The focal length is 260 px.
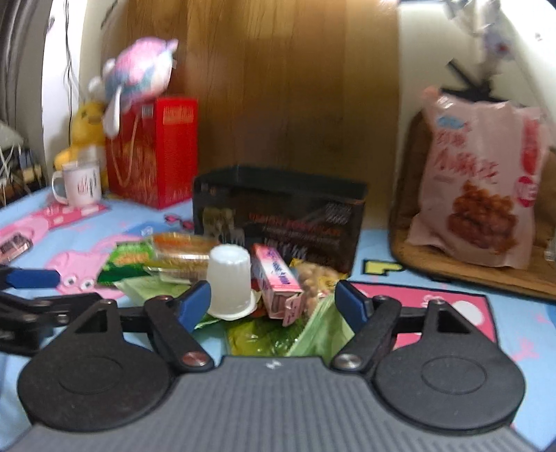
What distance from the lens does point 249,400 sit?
0.043 meters

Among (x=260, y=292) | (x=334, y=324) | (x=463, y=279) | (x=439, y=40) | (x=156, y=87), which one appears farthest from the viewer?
(x=156, y=87)

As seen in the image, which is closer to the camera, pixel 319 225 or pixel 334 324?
pixel 334 324

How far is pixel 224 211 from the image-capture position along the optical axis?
0.299 meters

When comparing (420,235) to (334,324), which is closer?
(334,324)

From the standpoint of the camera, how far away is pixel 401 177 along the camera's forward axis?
1.266ft

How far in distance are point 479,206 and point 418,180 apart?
11.9 centimetres

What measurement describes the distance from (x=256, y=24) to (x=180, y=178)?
0.316 m

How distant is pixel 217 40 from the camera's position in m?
0.402

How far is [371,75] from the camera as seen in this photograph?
32.5 cm

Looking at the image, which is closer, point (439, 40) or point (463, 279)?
point (463, 279)

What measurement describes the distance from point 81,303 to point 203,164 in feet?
1.419

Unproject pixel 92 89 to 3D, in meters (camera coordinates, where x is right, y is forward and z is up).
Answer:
(-0.390, 0.410, 0.291)

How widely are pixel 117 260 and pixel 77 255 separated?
0.094 meters

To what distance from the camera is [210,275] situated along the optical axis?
7.42 inches

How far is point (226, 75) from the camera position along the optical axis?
16.56 inches

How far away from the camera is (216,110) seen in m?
0.455

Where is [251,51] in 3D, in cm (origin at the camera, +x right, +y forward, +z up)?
(-3.5, 38.4, 30.3)

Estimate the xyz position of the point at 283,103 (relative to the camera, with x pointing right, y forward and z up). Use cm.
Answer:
(2.0, 40.2, 20.0)

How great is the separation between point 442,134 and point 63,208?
0.682 meters

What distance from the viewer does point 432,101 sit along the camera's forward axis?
0.292m

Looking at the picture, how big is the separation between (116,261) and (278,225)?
180 mm

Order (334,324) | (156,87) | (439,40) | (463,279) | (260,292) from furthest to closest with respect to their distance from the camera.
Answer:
(156,87) > (439,40) > (463,279) > (260,292) > (334,324)
